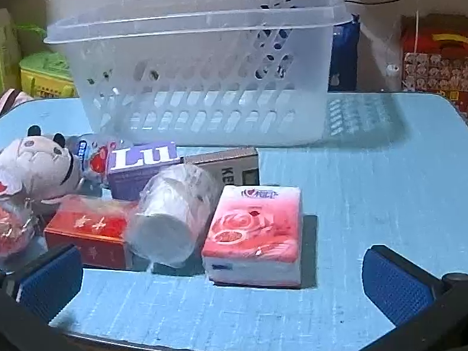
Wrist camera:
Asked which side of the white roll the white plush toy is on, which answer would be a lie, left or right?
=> right
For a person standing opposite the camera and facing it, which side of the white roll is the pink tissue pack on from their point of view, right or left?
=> left
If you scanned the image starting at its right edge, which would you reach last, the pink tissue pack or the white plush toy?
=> the white plush toy
